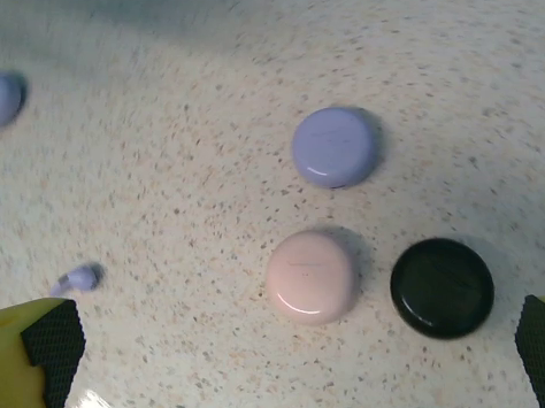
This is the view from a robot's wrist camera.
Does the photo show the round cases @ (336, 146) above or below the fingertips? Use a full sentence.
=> The round cases @ (336, 146) appears above the fingertips in the photo.
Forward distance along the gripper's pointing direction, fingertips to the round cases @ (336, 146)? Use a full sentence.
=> Ignoring sideways offset, the round cases @ (336, 146) are ahead of the fingertips along the gripper's pointing direction by 16.3 cm.
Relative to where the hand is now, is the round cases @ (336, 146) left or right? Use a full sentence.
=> To line up with the round cases @ (336, 146), the gripper must shift right.
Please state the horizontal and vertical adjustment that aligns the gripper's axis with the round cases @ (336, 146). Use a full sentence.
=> To center the round cases @ (336, 146) on the tool axis, the gripper moves 2.3 cm to the right and 3.8 cm down.
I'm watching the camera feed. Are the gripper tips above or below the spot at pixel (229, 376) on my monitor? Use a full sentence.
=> The gripper tips appear above the spot at pixel (229, 376) in the image.
